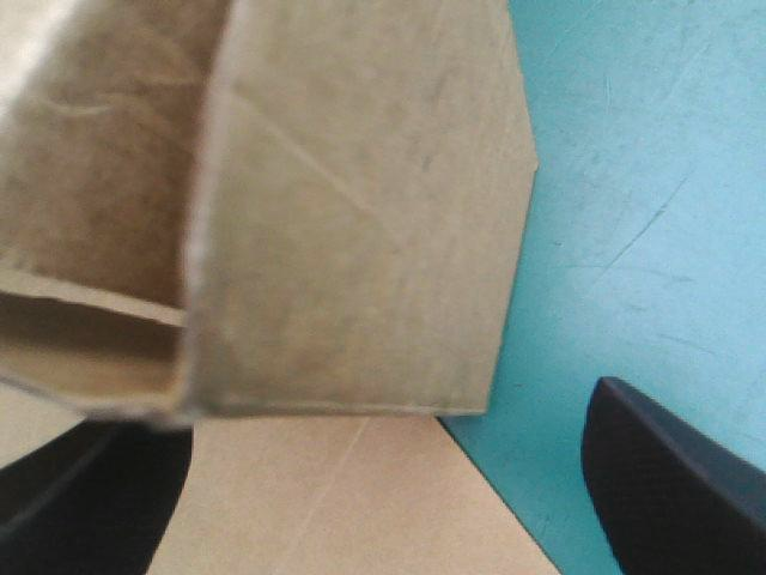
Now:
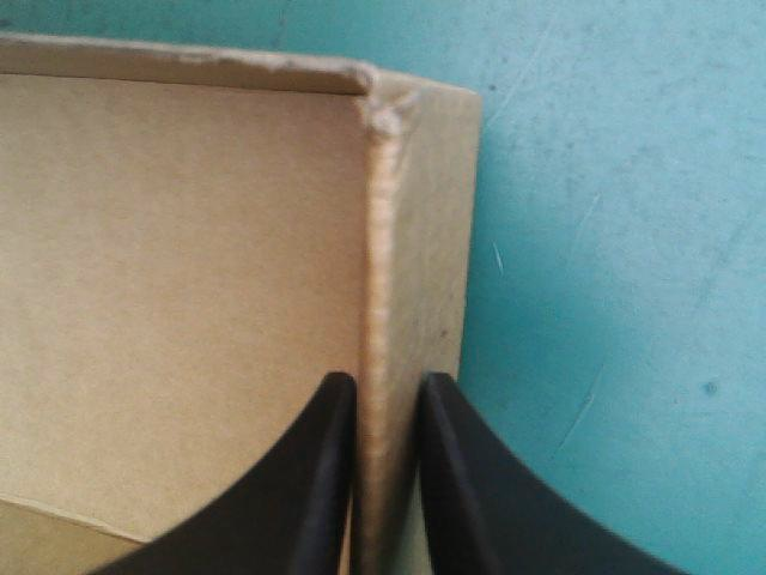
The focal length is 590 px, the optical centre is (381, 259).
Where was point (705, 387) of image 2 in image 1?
out of view
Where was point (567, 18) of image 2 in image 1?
out of view
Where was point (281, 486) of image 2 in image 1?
on the gripper
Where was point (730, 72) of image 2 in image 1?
out of view
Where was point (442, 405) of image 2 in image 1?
on the gripper
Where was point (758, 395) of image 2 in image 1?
out of view
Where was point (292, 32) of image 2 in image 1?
out of view
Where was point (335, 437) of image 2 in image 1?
on the gripper
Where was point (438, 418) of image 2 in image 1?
on the gripper
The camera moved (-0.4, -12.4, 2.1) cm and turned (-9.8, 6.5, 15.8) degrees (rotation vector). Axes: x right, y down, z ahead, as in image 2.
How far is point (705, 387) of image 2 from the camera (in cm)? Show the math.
Same point in image 1: out of view, so can't triangulate
Estimated depth ≈ 18.8 cm
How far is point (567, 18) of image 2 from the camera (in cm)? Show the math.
Same point in image 1: out of view, so can't triangulate
Estimated depth ≈ 19.0 cm
